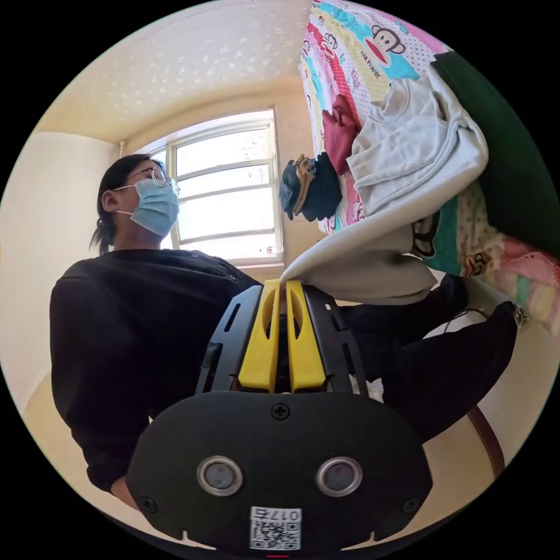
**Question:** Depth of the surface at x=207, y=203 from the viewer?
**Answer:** 1.75 metres

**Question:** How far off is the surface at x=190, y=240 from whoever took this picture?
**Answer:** 1.91 metres

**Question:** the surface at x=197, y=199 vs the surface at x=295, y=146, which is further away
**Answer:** The surface at x=197, y=199

